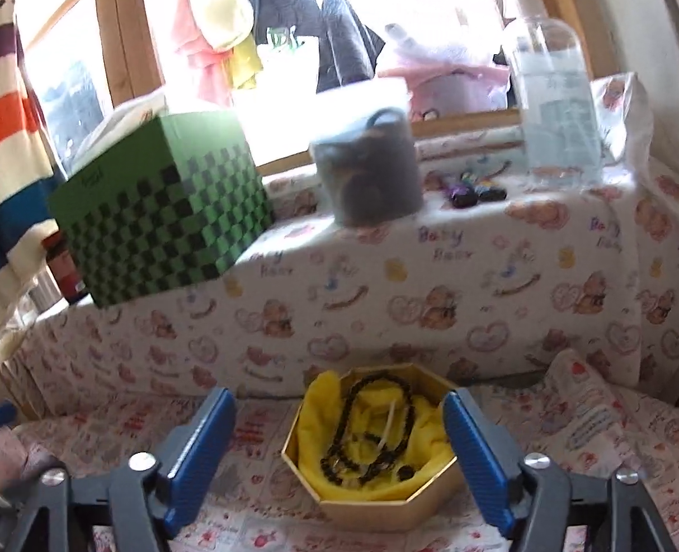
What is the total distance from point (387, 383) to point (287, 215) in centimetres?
20.1

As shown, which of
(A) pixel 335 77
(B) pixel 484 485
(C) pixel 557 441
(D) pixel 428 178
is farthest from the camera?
(A) pixel 335 77

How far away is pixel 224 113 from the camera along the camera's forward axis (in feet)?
0.908

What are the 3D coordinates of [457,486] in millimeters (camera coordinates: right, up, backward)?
(73, -128, -172)

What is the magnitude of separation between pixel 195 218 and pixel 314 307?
0.113 metres

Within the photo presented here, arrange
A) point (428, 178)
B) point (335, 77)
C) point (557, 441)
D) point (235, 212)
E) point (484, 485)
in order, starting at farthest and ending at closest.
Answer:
point (335, 77)
point (428, 178)
point (235, 212)
point (557, 441)
point (484, 485)

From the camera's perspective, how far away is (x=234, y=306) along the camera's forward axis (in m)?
0.280

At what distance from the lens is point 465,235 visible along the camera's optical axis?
0.221 meters

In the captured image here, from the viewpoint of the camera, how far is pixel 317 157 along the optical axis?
0.821ft

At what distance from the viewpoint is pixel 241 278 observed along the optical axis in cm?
26.7

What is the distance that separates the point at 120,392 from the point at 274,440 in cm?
28.1

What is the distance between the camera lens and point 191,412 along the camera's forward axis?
0.325m

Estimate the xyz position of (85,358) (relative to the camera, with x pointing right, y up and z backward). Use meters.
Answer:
(-0.357, -0.108, -0.372)

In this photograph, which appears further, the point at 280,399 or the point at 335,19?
the point at 335,19

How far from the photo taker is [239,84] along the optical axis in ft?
2.029

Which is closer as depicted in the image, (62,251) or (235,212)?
(235,212)

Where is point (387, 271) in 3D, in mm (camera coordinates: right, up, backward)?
(34, 3, -243)

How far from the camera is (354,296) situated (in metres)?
0.257

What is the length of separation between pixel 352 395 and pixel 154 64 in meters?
0.483

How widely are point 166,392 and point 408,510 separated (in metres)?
0.328

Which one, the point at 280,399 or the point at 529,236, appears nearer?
the point at 529,236

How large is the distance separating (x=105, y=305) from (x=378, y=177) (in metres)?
0.283

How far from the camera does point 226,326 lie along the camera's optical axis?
29.3 centimetres
